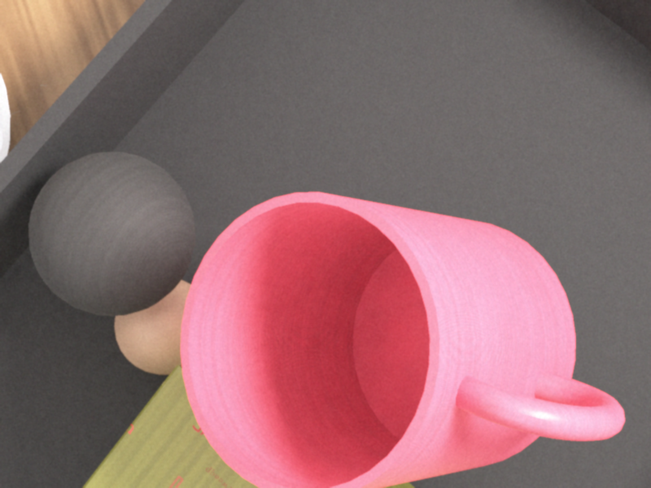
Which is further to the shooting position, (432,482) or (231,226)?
(432,482)

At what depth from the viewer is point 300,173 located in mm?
541

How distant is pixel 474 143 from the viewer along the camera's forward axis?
0.54 meters

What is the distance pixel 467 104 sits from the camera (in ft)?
1.79

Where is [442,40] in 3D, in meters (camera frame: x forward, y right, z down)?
(0.552, 0.052, -0.090)

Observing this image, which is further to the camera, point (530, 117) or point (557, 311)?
point (530, 117)

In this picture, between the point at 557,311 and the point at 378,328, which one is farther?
the point at 378,328

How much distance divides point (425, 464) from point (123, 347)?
0.555 ft

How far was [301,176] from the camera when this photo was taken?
541 mm

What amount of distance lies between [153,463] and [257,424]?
55 mm

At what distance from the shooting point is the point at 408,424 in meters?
0.47

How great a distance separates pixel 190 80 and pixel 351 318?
0.465 feet

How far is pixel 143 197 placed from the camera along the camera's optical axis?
454 mm

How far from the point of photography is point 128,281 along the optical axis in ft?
1.49

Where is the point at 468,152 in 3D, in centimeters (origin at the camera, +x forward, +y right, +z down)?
(54.3, 6.2, -4.0)

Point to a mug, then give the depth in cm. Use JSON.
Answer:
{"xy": [354, 346], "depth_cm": 47.9}

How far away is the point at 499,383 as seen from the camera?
384 millimetres

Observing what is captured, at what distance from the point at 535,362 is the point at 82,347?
0.690ft
